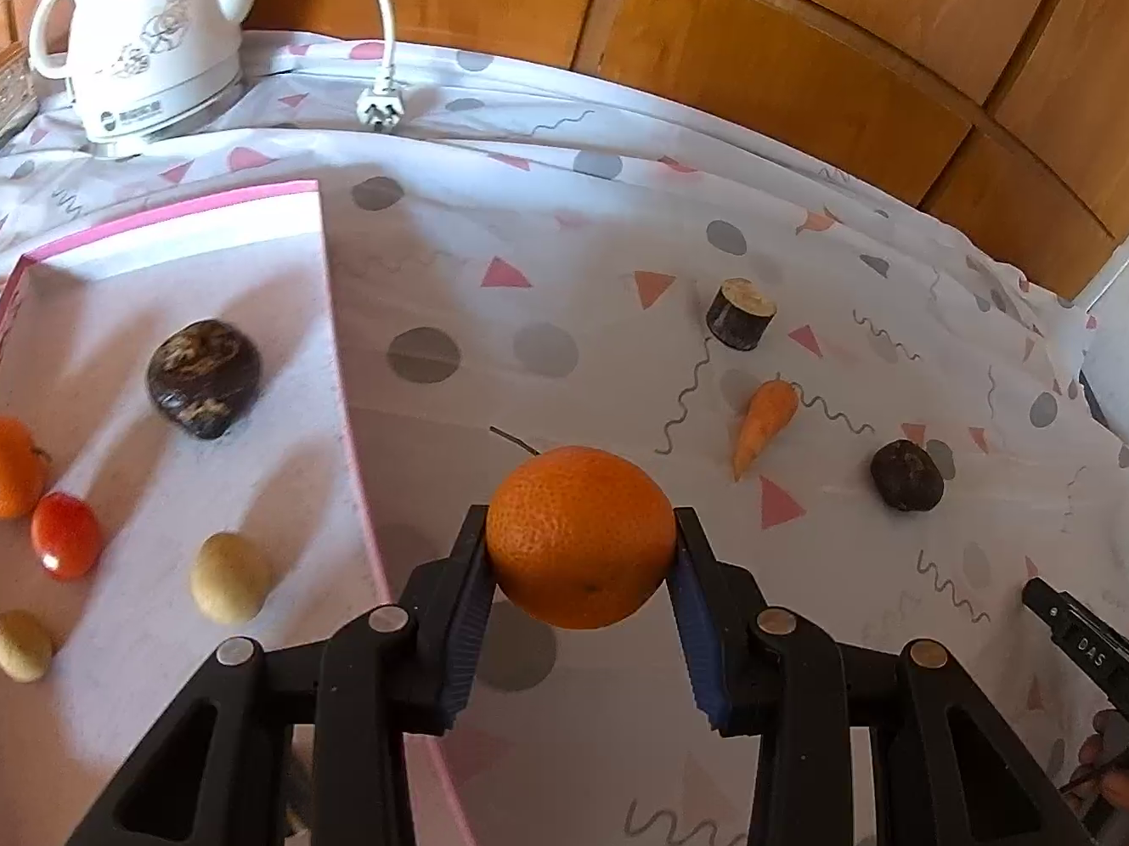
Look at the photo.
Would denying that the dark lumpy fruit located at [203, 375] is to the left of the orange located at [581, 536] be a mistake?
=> Yes.
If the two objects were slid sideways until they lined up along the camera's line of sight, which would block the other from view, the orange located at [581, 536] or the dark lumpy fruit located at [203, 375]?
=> The orange.
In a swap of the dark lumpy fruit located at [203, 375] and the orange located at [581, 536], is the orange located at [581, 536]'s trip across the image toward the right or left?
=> Left.
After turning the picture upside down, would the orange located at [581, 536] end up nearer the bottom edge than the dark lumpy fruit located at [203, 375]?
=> No.
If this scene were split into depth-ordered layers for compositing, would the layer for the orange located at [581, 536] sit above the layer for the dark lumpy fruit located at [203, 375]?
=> Yes.
